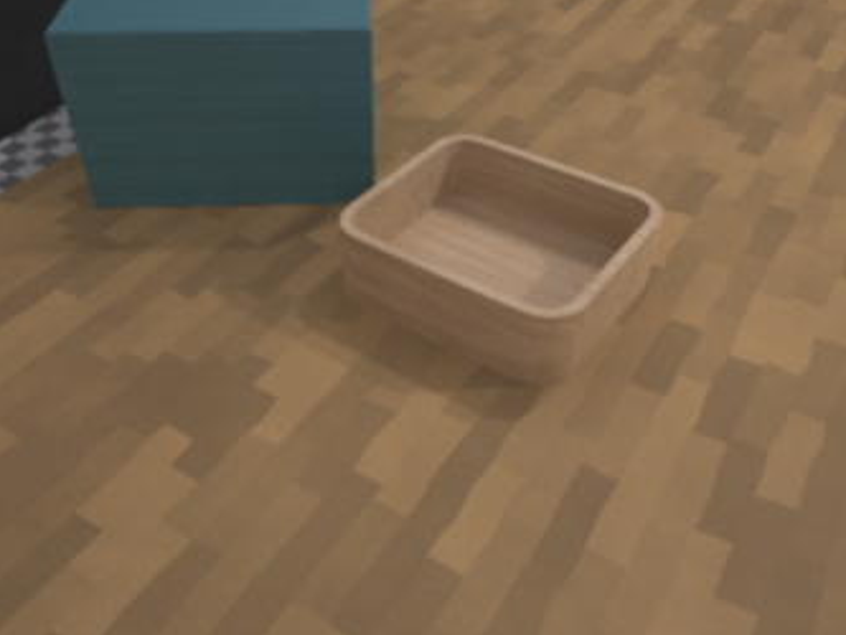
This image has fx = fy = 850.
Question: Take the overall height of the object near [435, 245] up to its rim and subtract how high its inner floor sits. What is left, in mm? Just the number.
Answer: 23

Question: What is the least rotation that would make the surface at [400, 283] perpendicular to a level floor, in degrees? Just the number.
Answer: 0

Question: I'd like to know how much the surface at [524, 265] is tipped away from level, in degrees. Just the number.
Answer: 0

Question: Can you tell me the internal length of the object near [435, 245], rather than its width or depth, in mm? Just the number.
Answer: 77

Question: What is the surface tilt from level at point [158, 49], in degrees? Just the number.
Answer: 90

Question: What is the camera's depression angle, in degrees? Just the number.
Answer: 41

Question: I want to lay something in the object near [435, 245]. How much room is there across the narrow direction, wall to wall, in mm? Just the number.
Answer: 68

